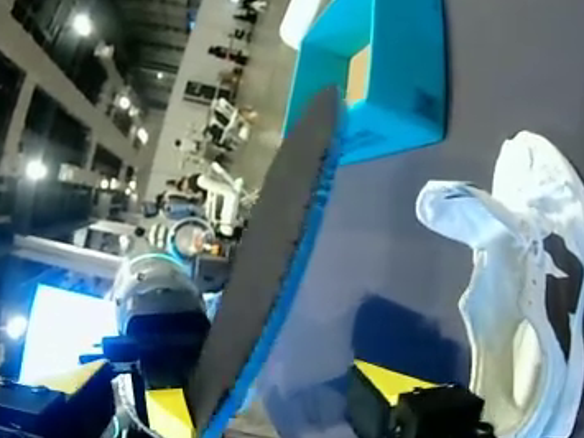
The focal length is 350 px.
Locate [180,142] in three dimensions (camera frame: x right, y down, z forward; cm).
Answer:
(-226.8, -161.2, 678.0)

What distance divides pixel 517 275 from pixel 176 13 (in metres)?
8.377

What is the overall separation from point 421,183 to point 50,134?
7.344 metres

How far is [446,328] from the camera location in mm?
384

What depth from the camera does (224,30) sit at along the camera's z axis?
6.604m

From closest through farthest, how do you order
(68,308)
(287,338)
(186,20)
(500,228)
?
(500,228)
(287,338)
(68,308)
(186,20)

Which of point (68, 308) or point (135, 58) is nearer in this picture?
point (68, 308)

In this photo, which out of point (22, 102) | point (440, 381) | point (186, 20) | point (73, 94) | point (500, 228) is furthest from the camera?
point (186, 20)

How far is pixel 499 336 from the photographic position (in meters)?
0.246

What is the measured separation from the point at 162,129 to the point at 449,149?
7155 millimetres

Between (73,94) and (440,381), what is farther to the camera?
(73,94)

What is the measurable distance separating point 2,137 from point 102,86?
2.990 metres

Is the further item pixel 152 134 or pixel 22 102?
pixel 152 134

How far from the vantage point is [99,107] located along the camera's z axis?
664.5cm

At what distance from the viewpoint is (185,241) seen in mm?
3247

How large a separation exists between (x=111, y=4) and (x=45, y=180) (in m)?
4.498

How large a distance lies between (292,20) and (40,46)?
5704 mm

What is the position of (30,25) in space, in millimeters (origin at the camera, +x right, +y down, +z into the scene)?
(-4300, -3534, 4031)

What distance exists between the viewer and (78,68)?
609.0 centimetres

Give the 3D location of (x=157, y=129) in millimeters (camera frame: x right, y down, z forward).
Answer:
(-2911, -2028, 7058)

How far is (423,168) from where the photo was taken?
0.503 meters

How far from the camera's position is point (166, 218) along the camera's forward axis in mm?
3361

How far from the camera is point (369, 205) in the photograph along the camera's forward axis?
637 millimetres
